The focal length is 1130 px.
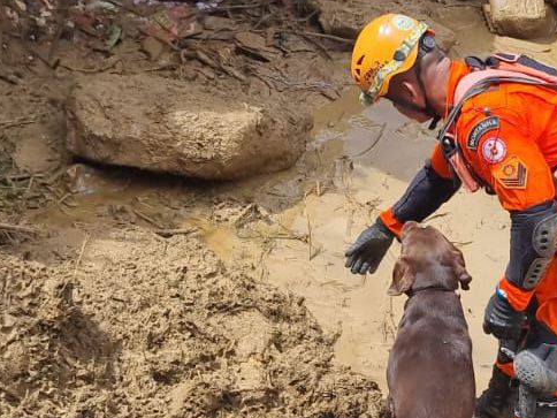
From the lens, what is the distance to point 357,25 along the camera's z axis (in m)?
8.23

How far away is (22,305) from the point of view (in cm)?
482

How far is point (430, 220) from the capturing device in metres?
6.65

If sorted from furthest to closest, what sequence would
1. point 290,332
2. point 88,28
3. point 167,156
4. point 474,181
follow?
point 88,28 > point 167,156 > point 290,332 > point 474,181

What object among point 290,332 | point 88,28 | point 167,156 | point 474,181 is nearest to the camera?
point 474,181

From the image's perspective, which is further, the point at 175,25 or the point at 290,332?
the point at 175,25

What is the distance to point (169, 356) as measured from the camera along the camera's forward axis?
4.92 meters

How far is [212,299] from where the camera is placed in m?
5.34

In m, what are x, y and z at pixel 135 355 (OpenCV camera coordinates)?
(-0.63, 0.64, 4.90)

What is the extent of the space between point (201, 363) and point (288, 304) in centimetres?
76

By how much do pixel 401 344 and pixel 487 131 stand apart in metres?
0.95

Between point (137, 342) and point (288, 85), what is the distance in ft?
10.3

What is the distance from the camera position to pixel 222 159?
6.41 meters

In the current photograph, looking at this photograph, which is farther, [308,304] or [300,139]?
[300,139]

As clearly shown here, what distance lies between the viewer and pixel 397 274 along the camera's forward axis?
15.2ft

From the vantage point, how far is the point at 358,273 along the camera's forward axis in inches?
200

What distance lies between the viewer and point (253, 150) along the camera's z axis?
654 cm

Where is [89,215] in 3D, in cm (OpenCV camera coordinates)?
(-106, 4, 622)

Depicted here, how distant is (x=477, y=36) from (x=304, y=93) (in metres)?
1.66

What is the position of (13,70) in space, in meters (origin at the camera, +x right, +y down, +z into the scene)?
(-1.70, -0.88, 7.12)

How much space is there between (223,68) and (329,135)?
3.17ft

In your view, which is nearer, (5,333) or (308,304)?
(5,333)

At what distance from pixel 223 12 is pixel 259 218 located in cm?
244
